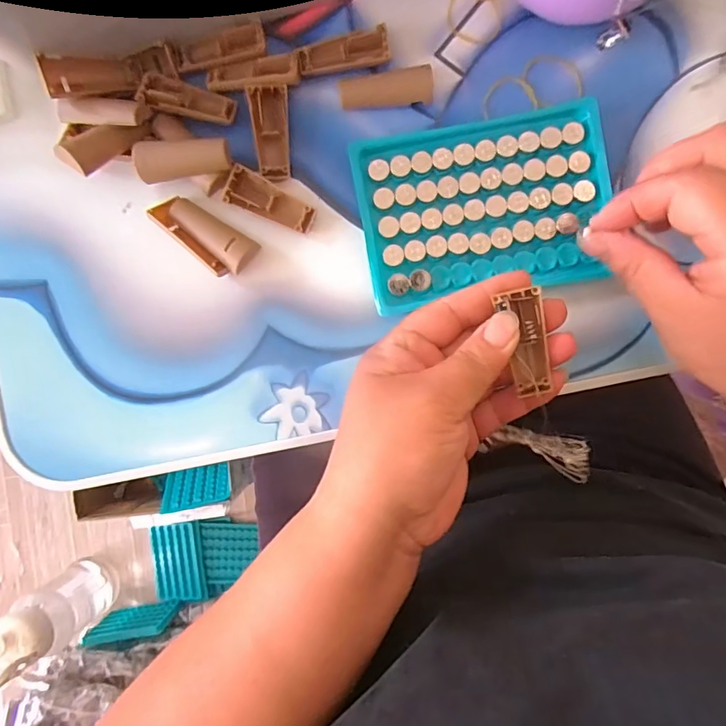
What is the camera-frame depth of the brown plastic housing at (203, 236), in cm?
26.3
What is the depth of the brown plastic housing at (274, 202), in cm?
26.5
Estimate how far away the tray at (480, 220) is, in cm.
25.9
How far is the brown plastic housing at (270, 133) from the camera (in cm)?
26.3
